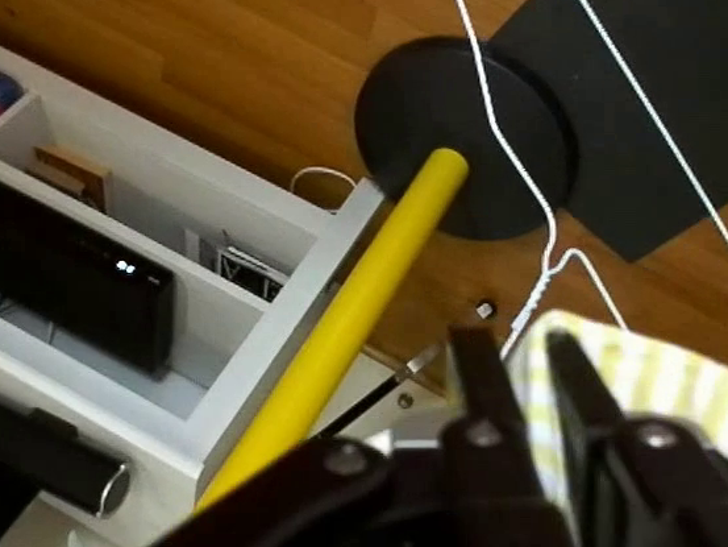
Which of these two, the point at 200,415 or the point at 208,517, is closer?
the point at 208,517

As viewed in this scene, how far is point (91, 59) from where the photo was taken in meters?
1.67

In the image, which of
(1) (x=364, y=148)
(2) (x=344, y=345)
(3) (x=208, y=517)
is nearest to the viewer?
(3) (x=208, y=517)

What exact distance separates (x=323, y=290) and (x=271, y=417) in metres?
0.36

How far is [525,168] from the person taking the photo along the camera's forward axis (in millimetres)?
1406

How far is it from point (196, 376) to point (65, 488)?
0.40 metres

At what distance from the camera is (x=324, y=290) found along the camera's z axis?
145.4 cm

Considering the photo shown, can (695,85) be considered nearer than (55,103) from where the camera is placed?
Yes

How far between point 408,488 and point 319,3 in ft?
4.39

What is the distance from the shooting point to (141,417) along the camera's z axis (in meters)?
1.28

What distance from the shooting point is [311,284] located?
4.757ft

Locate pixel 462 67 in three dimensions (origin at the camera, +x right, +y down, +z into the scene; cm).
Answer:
(13.7, -28.6, 134.8)

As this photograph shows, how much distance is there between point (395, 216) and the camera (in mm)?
1351

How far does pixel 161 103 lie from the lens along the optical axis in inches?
65.67

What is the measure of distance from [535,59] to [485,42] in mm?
73

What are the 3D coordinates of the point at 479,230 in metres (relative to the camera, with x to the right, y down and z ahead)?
(0.180, -0.068, 1.513)

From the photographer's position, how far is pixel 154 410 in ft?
4.23
